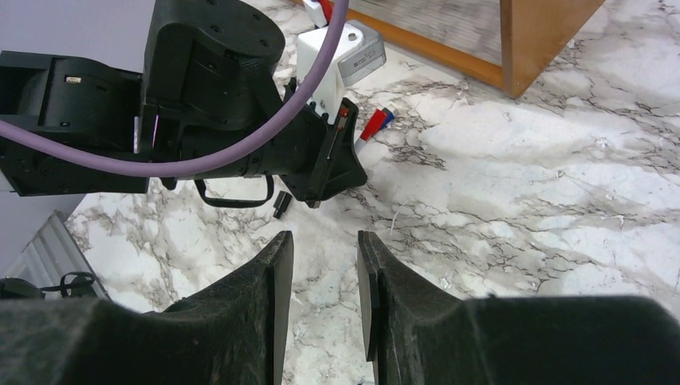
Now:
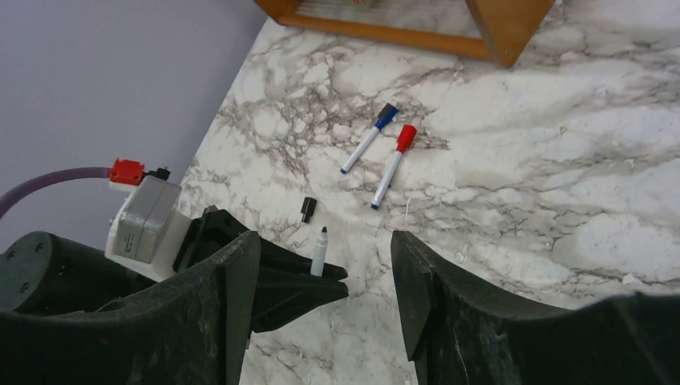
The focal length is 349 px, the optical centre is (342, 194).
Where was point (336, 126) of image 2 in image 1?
hidden
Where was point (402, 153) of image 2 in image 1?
[394, 164]
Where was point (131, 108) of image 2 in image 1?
[75, 48]
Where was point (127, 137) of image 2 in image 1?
hidden
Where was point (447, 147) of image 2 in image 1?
[442, 167]
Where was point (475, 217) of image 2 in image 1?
[464, 245]
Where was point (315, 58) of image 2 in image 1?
hidden
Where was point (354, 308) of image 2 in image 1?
[324, 319]
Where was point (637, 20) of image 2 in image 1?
[642, 82]
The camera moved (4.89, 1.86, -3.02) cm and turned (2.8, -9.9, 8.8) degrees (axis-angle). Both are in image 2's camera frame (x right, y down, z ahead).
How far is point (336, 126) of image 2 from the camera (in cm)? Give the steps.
Same point in image 1: hidden, so can't triangulate
Depth by eye ≈ 49.1 cm
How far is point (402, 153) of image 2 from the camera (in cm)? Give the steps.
Same point in image 1: (394, 164)
Lens distortion: small
Corrected for the turn = (394, 164) rotated by (-2.8, 9.9, -8.8) degrees = (453, 168)
Parallax in x = 453 − 402 = 51 px
Pixels from centre = 453 − 342 = 111 px
Depth = (focal length × move right − pixels from centre × move ahead) / parallax = (349 × 4.89 − 111 × (-3.02)) / 51 = (1706.61 − (-335.22)) / 51 = 2041.83 / 51 = 40.0 cm
